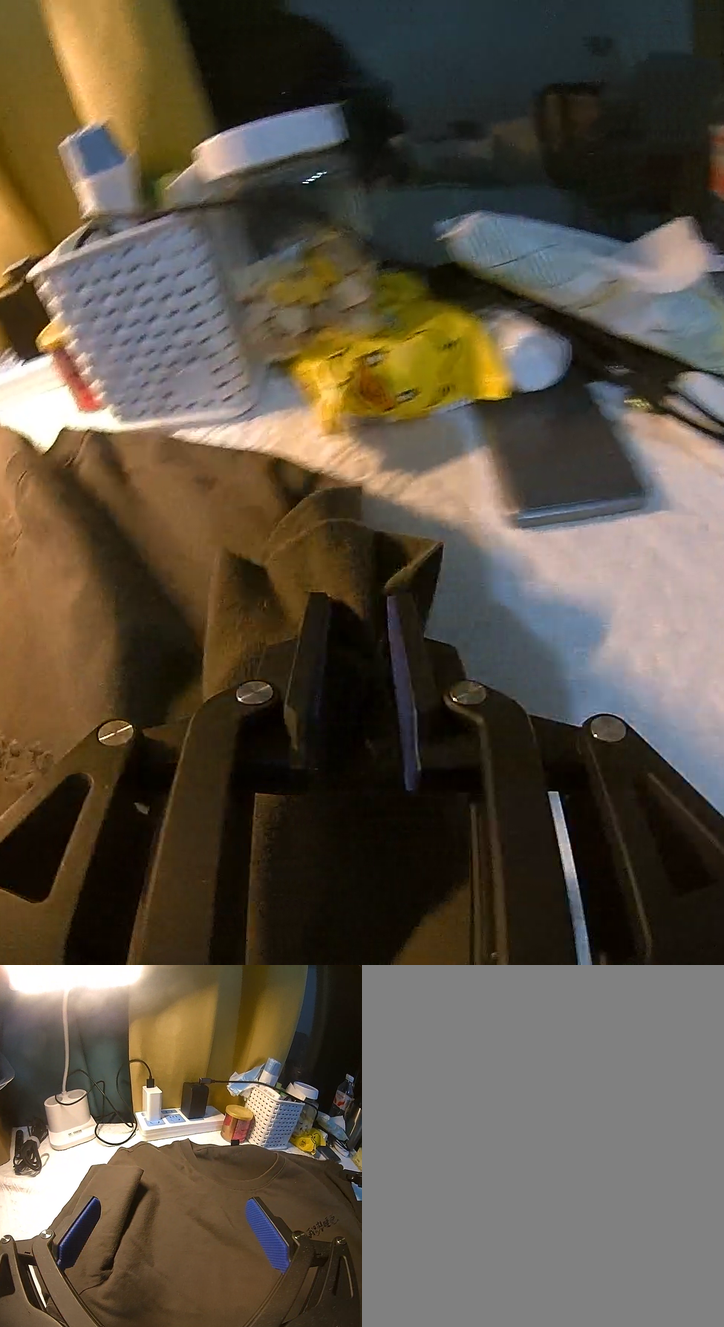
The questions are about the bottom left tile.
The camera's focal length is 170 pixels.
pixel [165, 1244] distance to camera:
6 in
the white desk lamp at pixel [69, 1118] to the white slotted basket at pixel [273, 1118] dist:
14 in
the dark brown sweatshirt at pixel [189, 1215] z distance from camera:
7 in
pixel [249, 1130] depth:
13 in
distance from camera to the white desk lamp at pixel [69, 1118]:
10 in
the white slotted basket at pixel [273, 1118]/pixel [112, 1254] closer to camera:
pixel [112, 1254]
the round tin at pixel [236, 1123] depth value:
12 in
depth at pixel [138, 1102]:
12 in
